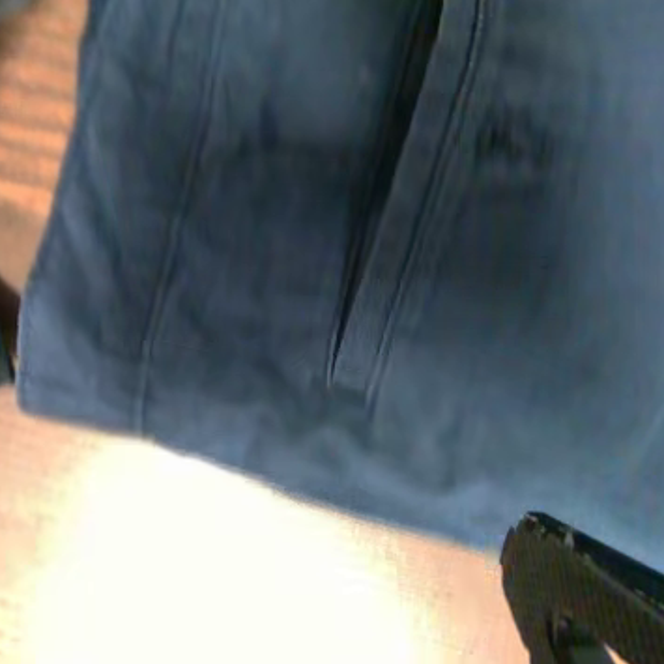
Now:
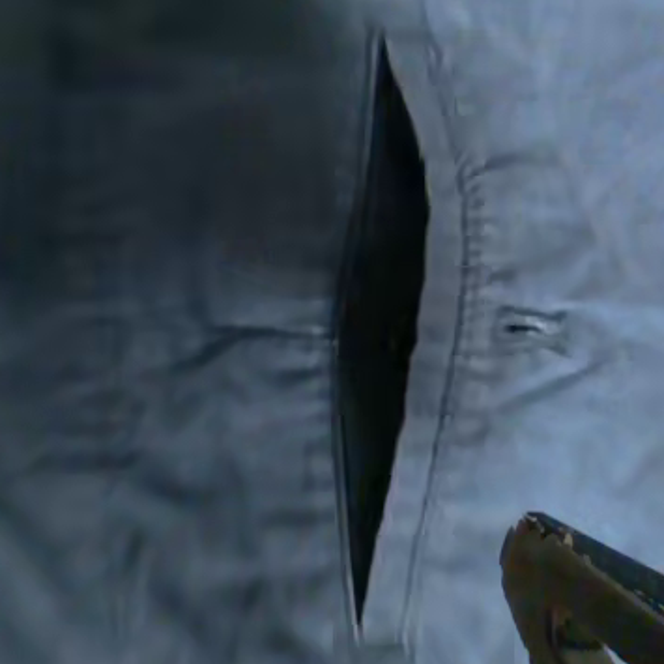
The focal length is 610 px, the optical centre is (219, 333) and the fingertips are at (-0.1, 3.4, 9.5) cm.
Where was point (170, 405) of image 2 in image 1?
[227, 177]
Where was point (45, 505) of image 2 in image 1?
[124, 231]
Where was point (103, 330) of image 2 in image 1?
[197, 118]
